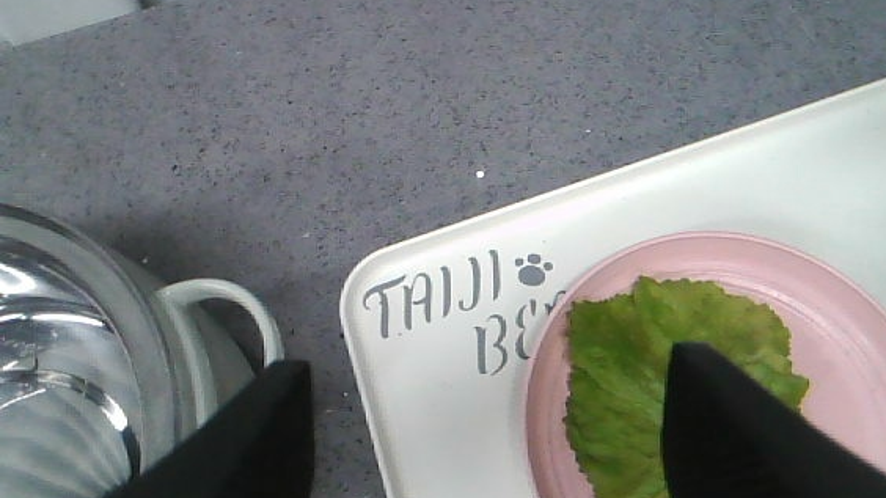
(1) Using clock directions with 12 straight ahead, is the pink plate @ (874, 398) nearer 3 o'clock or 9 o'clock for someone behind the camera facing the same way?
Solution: 3 o'clock
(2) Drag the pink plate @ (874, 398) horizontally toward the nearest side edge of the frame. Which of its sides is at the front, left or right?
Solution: Right
